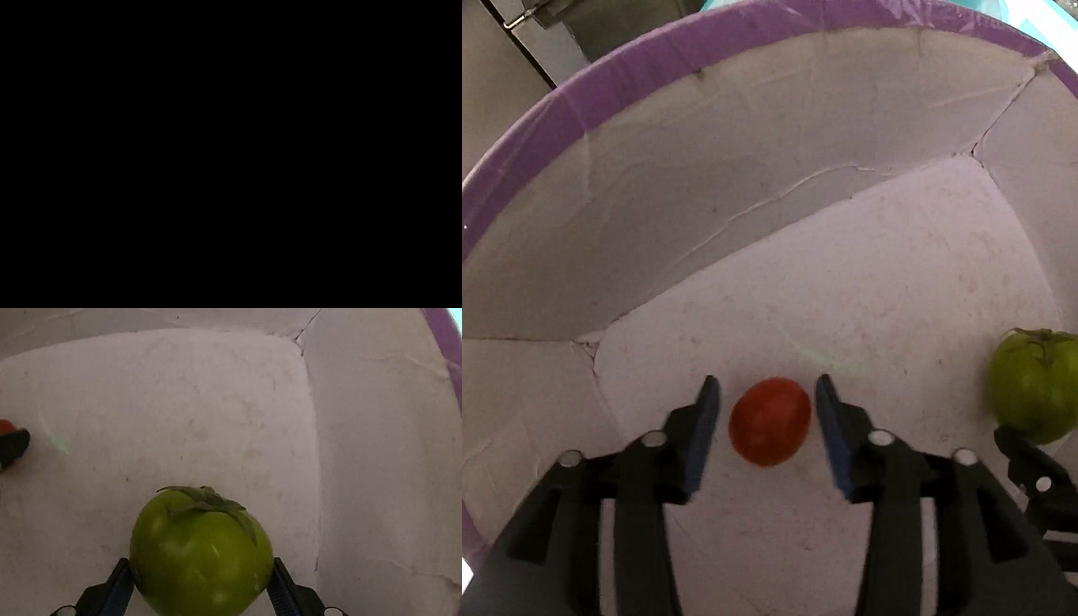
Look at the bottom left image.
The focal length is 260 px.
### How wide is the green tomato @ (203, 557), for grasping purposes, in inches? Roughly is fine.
Roughly 2 in.

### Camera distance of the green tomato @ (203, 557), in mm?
Roughly 87 mm.

